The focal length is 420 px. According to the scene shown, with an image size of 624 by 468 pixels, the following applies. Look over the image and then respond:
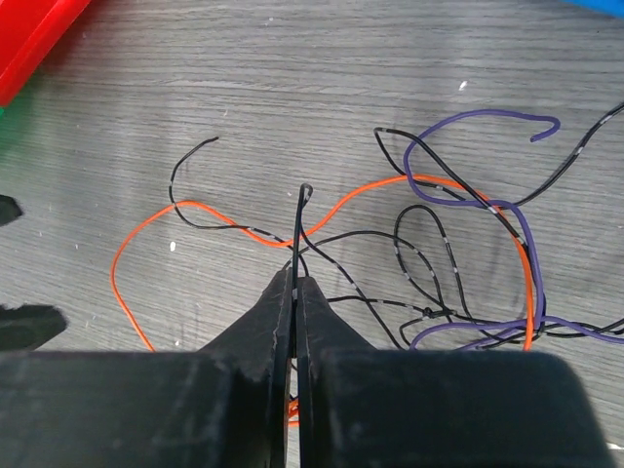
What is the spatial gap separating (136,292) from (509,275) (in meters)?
0.21

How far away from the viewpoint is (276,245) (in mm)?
219

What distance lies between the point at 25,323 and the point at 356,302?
0.480ft

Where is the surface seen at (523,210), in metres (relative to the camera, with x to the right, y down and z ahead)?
(0.086, -0.010, 0.174)

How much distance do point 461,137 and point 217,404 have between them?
16.7 cm

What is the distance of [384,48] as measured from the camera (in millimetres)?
181

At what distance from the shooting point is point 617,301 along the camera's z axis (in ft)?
0.55

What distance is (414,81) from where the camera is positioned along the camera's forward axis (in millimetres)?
179

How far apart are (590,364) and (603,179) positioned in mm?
76

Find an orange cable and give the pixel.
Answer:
[345, 198]

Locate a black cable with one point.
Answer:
(300, 210)

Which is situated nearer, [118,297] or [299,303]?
[299,303]

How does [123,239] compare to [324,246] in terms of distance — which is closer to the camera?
[324,246]

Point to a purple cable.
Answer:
(470, 113)

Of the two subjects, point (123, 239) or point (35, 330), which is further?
point (123, 239)

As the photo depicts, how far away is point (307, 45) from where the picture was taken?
0.633 feet

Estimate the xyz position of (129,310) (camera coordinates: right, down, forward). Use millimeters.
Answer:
(-119, 50, 270)

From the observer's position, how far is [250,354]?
7.8 centimetres

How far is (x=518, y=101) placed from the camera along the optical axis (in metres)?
0.17

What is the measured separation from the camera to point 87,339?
0.953ft
